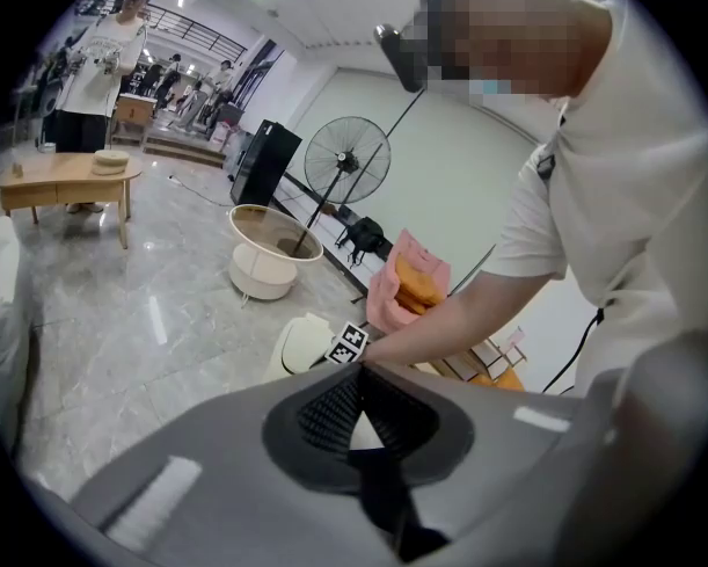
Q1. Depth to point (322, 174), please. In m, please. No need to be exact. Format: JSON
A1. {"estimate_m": 1.4}

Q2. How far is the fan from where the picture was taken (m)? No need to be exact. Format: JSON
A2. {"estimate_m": 1.3}

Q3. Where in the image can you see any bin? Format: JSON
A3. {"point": [298, 347]}

